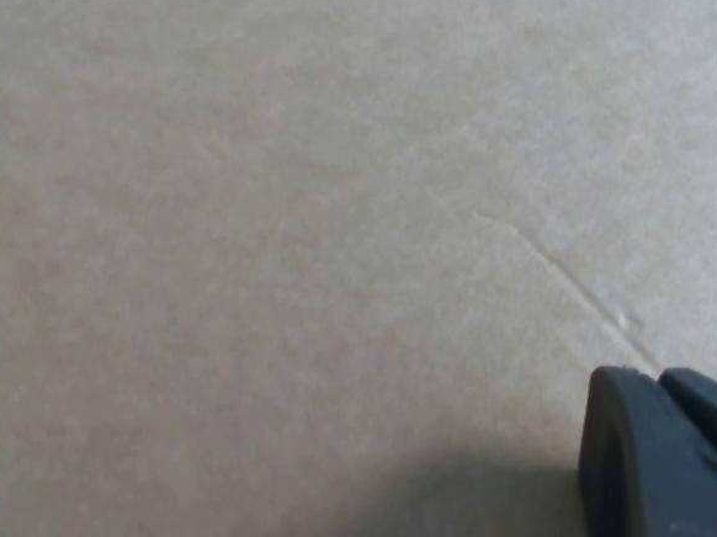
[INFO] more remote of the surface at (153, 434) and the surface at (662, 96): The surface at (662, 96)
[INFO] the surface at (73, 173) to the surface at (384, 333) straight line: 6.4 cm
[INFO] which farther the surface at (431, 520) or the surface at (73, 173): The surface at (73, 173)
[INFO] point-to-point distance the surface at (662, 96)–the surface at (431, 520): 10.7 cm
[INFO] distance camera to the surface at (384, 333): 13.0 cm
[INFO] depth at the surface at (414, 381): 12.6 cm
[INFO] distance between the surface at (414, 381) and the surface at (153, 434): 4.3 cm
